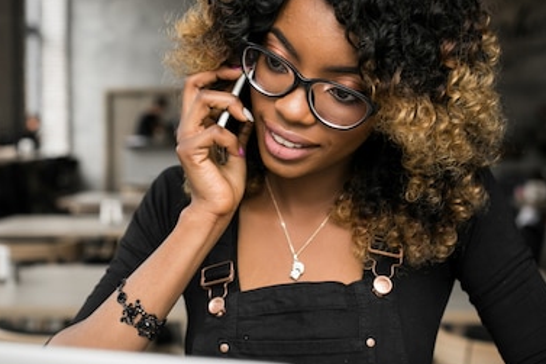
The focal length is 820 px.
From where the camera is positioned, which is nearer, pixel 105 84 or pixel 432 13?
pixel 432 13

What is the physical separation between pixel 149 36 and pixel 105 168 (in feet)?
7.53

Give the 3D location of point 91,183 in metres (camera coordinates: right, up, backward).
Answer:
(-3.01, -0.02, -13.52)

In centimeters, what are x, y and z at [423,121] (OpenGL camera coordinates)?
(22, 9, -119)

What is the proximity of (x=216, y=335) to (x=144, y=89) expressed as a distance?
40.6ft

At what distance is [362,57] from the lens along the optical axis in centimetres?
113

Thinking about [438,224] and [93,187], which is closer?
[438,224]

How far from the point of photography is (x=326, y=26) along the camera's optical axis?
115 centimetres

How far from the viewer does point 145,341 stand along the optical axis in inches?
44.4

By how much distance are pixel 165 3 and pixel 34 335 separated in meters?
11.4

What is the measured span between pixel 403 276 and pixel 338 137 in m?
0.26

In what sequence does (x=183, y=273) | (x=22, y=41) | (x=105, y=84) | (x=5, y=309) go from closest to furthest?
1. (x=183, y=273)
2. (x=5, y=309)
3. (x=22, y=41)
4. (x=105, y=84)

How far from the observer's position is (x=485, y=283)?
127 cm

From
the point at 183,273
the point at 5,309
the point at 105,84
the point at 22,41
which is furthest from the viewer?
the point at 105,84

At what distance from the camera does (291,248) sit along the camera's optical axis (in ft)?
4.36

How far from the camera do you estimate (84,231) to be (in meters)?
4.52

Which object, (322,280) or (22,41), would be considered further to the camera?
(22,41)

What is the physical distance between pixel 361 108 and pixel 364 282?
10.8 inches

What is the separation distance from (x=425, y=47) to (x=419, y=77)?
44 millimetres

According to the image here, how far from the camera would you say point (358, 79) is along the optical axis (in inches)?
45.6

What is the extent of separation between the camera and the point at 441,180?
50.1 inches

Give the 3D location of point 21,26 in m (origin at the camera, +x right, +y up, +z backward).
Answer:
(-3.50, 2.16, -11.25)

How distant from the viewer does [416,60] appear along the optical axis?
46.4 inches
